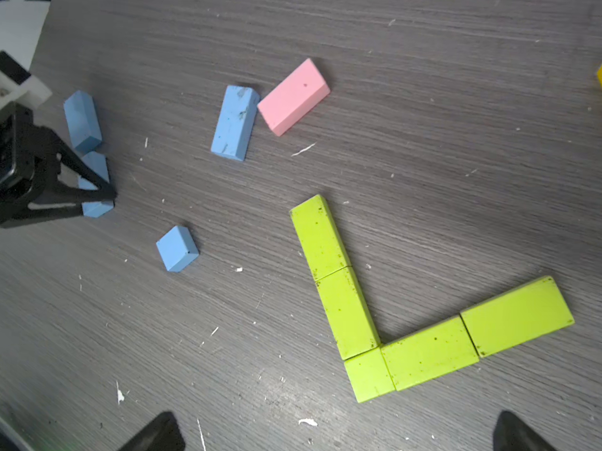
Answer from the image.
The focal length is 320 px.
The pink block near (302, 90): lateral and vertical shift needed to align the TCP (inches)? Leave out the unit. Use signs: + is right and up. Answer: [-1.5, 2.9]
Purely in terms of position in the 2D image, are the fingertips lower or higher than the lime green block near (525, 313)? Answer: lower
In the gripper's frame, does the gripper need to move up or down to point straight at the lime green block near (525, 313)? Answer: down
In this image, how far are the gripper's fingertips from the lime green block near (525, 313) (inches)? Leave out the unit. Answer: 6.3
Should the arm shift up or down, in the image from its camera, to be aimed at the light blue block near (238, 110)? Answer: up
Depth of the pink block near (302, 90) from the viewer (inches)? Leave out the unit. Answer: 10.8
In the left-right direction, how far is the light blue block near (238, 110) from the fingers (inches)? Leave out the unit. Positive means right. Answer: -3.9
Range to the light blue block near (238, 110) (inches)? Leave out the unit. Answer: 11.6
